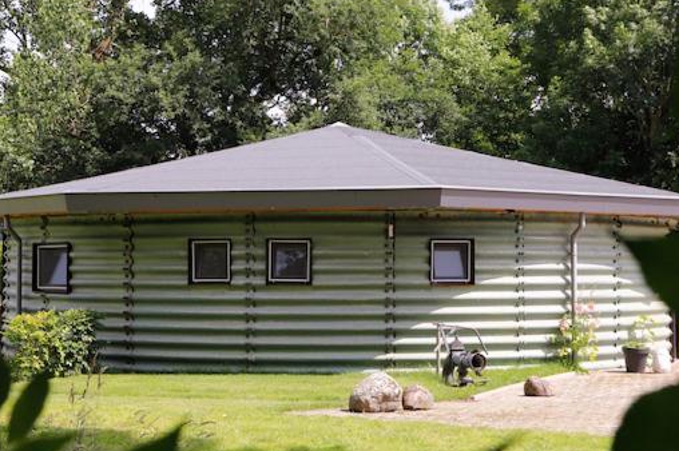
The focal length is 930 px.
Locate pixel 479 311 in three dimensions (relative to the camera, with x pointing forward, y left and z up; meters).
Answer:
(13.84, -2.06, -1.27)

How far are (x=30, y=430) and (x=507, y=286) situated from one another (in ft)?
45.8

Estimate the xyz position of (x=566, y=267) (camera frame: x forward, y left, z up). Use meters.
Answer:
(14.56, -3.51, -0.65)

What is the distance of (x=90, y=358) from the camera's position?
1373cm

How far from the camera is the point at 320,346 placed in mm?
13648

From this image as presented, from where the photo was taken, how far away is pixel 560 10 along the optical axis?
2791 centimetres

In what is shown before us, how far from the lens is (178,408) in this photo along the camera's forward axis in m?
9.68

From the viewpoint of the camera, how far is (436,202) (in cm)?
1237

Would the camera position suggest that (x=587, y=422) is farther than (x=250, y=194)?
No

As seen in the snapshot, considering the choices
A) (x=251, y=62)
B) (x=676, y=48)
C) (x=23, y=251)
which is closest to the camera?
(x=676, y=48)

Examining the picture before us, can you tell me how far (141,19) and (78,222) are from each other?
672 inches

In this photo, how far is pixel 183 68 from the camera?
25944mm

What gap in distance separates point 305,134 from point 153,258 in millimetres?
4915

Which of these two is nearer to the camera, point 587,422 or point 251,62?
point 587,422

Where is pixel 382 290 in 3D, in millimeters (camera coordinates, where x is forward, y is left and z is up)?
(13544, -627, -940)

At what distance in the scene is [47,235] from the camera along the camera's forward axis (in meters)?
15.1

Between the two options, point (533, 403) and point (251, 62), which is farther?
point (251, 62)

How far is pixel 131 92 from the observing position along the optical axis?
25.7 metres

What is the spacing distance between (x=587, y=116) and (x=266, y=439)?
66.3 ft

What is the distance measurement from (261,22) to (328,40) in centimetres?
201

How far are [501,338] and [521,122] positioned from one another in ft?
50.4

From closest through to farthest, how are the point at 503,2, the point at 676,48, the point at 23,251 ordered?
the point at 676,48 < the point at 23,251 < the point at 503,2

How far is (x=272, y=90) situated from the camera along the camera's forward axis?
92.1ft
